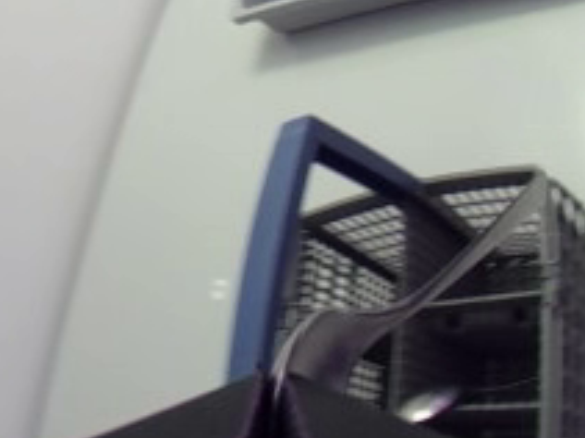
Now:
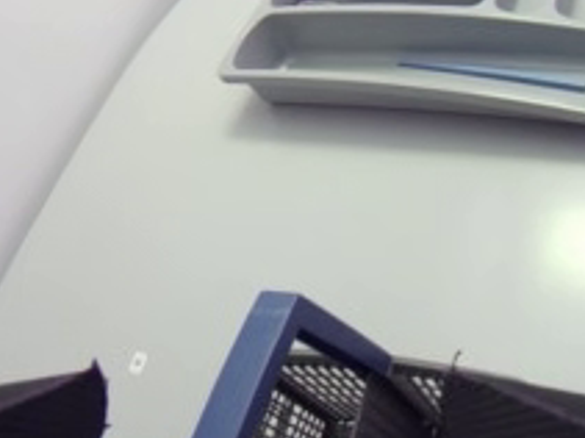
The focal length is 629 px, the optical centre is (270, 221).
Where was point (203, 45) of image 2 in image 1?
[214, 1]
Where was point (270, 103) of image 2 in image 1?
[284, 34]
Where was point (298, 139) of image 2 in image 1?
[316, 57]
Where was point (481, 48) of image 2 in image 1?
out of view
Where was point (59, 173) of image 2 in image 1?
[111, 154]
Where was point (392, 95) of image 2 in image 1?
out of view
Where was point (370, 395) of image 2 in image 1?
[410, 217]
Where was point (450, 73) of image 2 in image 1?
out of view
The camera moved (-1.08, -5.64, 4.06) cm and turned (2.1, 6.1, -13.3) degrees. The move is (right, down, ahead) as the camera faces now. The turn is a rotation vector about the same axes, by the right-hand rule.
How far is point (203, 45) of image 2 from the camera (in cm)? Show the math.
In image 1: (214, 1)
Lens distortion: too large to triangulate
Depth ≈ 72.6 cm
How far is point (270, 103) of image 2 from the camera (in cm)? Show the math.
In image 1: (284, 34)
Lens distortion: too large to triangulate
Depth ≈ 60.7 cm
